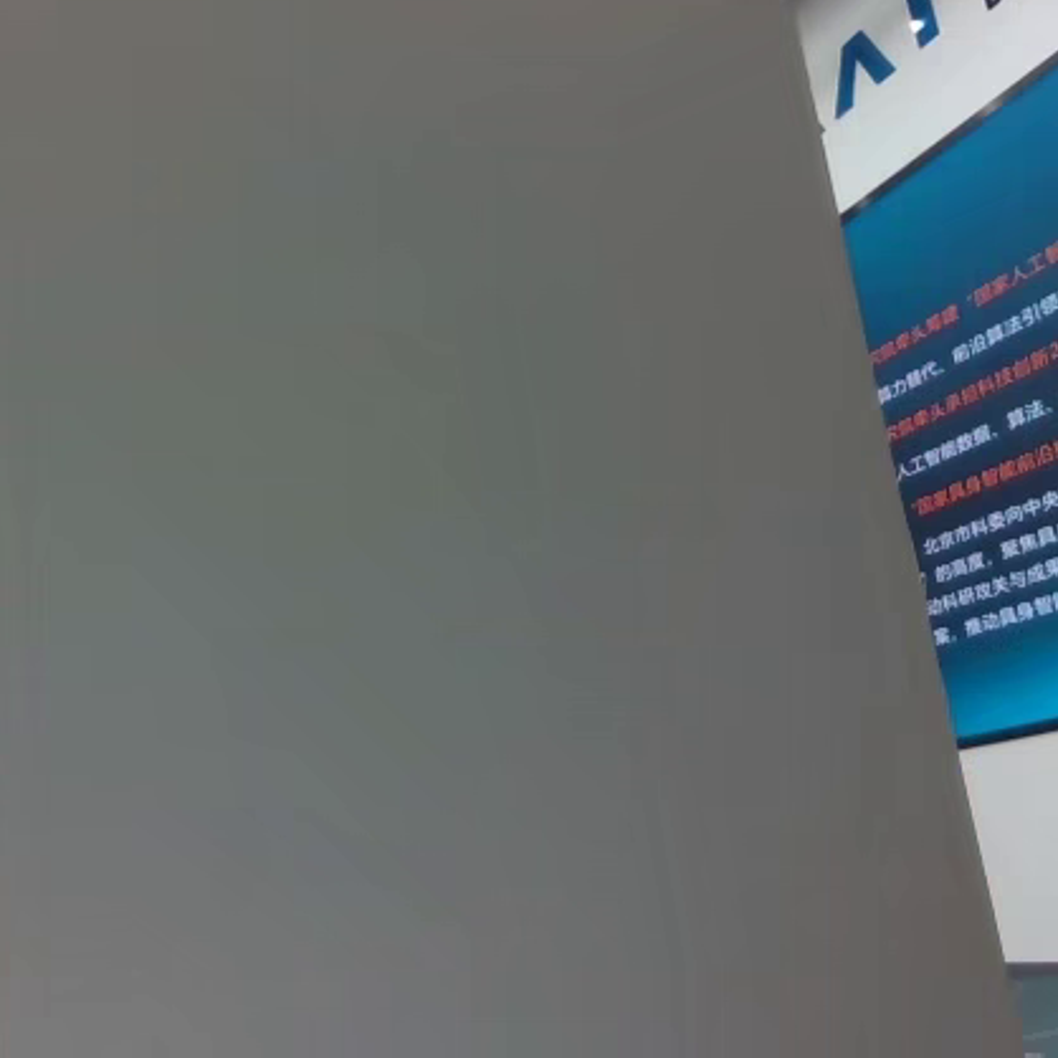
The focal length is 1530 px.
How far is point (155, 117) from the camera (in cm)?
55.2
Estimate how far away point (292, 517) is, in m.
0.528
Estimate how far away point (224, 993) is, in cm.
47.2
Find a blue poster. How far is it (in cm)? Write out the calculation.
Location: (978, 259)
Edges: (974, 127), (974, 742)
Size in the image = 742 − 127 = 615 px
True size ≈ 241.2 cm
Depth = focal length × true size ÷ size in the image = 1530 × 241.2 ÷ 615 = 600.1 cm
